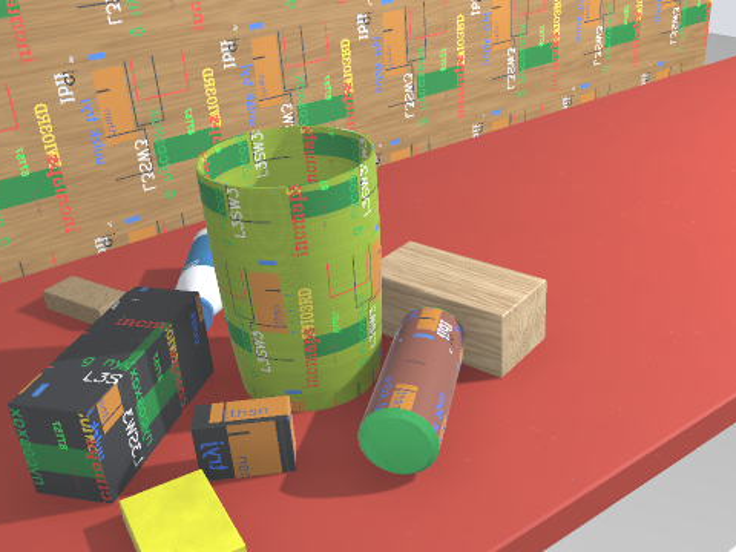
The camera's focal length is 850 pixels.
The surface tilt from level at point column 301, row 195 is 90 deg.
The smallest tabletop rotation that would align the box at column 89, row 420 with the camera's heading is 18 deg.
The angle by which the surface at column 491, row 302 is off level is 1 deg.
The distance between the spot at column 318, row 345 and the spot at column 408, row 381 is 74mm.
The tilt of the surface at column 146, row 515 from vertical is 90 deg.
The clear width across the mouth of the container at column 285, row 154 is 119mm.
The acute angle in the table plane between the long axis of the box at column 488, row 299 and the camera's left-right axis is 39 deg.
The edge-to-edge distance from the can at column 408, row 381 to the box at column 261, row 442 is 43mm.
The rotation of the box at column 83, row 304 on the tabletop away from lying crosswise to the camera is 34 deg.
